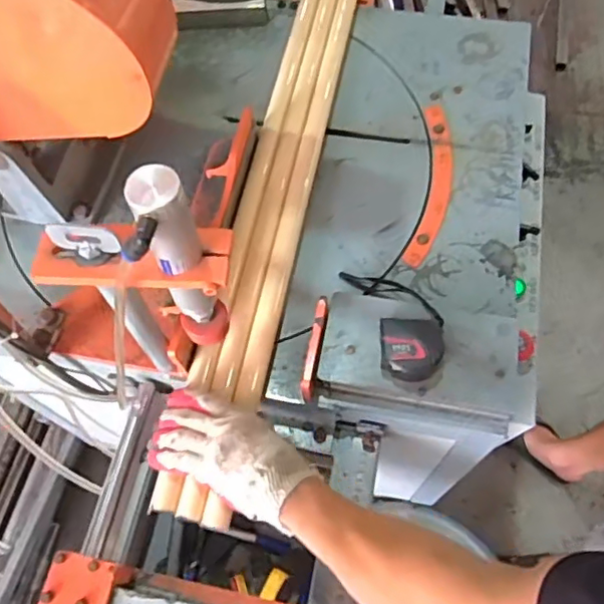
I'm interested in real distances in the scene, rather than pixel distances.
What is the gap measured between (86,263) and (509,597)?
1.174 ft

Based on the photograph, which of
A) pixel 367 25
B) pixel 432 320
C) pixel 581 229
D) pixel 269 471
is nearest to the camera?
pixel 269 471

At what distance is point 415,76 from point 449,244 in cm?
29.4

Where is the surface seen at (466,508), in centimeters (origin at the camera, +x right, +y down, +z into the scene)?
(35.2, 44.3, 126.7)

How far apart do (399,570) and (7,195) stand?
613 mm

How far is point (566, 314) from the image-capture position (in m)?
1.477

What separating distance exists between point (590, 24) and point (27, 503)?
85.38 inches

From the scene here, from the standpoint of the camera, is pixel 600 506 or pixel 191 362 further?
pixel 600 506

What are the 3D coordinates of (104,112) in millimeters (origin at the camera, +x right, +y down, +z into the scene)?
(-141, -135, 426)

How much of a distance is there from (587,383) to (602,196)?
59.7 cm

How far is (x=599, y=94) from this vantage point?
71.56 inches

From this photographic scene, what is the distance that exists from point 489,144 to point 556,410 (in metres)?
0.806

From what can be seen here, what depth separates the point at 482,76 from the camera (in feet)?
2.797

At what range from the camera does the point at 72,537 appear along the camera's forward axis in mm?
1276

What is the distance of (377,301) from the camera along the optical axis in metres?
0.657

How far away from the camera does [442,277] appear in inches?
27.64

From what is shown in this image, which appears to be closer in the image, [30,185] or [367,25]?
[30,185]

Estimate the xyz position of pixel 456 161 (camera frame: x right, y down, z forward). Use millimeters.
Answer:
(203, -186, 785)

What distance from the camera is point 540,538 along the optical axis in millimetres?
1231

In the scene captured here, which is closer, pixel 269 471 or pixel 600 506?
pixel 269 471

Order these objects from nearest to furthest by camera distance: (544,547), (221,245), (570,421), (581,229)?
(221,245) < (544,547) < (570,421) < (581,229)

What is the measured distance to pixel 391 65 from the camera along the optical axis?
2.878 feet

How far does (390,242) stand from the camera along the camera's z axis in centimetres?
72.1
